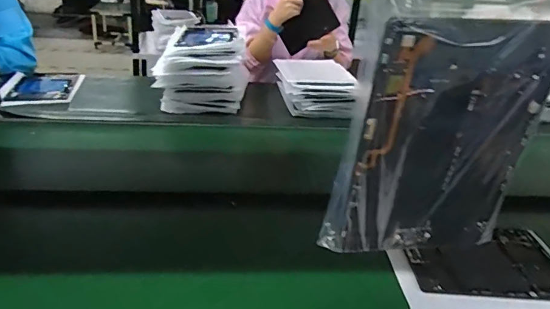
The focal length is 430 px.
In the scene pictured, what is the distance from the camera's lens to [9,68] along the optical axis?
1226mm

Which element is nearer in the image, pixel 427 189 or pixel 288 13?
pixel 427 189

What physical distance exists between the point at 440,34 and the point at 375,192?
153 millimetres

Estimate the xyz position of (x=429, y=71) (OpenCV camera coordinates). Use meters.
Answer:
(0.120, -0.064, 0.331)

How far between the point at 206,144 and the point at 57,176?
1.105 ft

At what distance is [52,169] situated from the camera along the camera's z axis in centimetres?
92.5

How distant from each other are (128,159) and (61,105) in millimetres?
262

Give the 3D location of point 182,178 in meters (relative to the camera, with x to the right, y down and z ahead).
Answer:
(-0.224, 0.058, 1.031)

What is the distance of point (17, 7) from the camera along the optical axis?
1.11 metres

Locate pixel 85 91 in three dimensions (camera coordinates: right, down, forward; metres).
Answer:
(-0.541, -0.179, 1.200)

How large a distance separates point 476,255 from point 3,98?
1.12m

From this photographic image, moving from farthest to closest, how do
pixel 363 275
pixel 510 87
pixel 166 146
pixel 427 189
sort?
pixel 166 146 > pixel 363 275 > pixel 427 189 > pixel 510 87

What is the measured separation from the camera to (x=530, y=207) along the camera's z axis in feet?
2.90

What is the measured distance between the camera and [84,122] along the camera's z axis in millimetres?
1003

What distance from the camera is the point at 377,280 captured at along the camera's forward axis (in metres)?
0.63

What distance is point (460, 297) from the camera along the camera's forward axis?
2.019 feet

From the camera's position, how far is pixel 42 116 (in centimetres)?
100.2

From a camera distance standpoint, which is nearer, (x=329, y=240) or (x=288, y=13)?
(x=329, y=240)

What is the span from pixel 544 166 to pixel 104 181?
1257 millimetres

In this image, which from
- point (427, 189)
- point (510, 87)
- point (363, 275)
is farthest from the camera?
point (363, 275)

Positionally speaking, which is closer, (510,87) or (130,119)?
(510,87)

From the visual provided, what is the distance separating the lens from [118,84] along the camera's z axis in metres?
1.27

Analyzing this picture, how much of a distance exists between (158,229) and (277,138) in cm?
42.7
